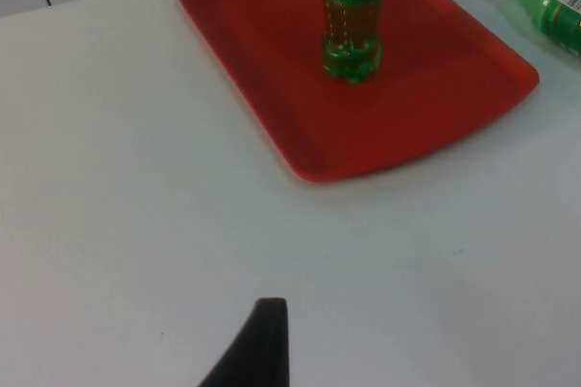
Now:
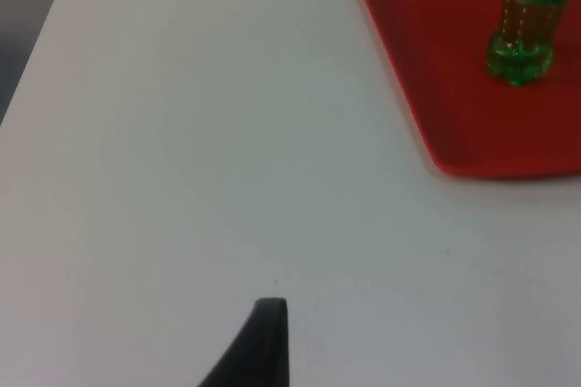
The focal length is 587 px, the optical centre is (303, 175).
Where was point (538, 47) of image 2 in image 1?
[367, 43]
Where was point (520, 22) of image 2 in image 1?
[344, 24]
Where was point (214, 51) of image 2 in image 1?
[48, 106]
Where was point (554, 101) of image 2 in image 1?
[392, 90]
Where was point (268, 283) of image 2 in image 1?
[154, 337]
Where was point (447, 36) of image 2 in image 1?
[284, 47]
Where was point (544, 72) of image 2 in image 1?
[377, 65]
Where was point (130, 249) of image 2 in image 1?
out of view
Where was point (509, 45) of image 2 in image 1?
[340, 47]
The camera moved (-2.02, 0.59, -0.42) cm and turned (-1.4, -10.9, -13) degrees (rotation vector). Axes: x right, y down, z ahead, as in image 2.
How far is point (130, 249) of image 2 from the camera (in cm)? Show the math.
Match in image 1: out of view, so can't triangulate
Depth ≈ 46.8 cm
